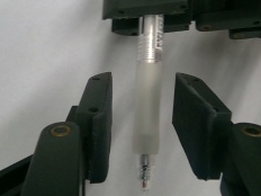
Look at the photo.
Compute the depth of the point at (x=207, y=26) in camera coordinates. 129 millimetres
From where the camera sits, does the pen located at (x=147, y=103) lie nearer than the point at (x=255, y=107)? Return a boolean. true
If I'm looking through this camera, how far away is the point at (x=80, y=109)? 78 millimetres
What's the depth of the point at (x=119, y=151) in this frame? 140 millimetres
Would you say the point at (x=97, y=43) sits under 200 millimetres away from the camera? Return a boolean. true
